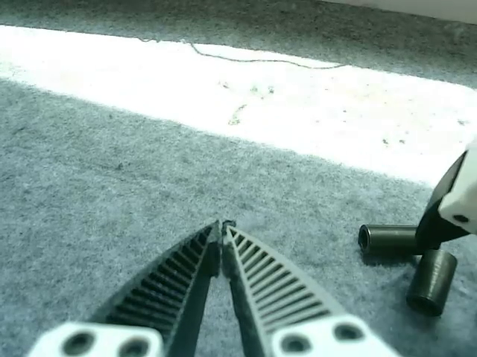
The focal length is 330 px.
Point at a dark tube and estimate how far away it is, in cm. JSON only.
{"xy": [429, 288], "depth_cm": 18.1}
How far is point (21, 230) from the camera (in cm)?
20.9
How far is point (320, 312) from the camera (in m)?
0.081
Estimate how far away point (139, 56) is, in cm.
32.0
